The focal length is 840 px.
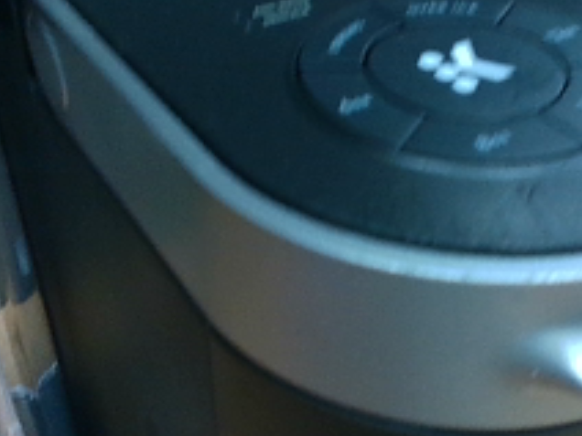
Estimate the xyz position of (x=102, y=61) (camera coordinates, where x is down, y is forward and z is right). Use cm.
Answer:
(-3.1, 17.0, -3.7)

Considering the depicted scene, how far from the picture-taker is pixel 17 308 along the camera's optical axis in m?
0.294

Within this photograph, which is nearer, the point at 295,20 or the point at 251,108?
the point at 251,108

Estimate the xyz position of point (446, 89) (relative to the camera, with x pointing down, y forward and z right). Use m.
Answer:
(-0.024, 0.156, 0.029)

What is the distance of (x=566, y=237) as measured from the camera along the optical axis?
0.407 feet

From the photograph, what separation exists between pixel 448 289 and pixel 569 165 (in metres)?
0.034

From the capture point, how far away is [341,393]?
0.140 m

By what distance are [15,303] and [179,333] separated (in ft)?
0.431

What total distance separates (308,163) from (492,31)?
60 mm

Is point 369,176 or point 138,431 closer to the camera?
point 369,176

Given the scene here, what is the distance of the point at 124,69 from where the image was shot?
16.6 centimetres

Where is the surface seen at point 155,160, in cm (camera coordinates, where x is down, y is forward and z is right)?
(-1.1, 15.5, -2.5)

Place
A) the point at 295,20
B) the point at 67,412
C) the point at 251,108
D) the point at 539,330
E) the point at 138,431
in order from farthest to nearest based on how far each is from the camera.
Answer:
the point at 67,412 > the point at 138,431 > the point at 295,20 > the point at 251,108 > the point at 539,330

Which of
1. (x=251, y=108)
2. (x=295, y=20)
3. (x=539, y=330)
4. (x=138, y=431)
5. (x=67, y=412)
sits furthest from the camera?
(x=67, y=412)

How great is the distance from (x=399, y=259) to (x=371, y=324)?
0.012 m

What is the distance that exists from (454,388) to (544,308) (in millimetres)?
21

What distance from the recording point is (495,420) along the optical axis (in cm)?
13.6

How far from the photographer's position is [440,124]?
0.480 ft

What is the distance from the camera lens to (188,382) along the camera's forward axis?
18.8cm

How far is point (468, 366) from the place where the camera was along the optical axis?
0.128m

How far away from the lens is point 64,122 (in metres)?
0.208

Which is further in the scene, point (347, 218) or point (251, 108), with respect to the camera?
point (251, 108)

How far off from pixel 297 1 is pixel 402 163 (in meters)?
0.066
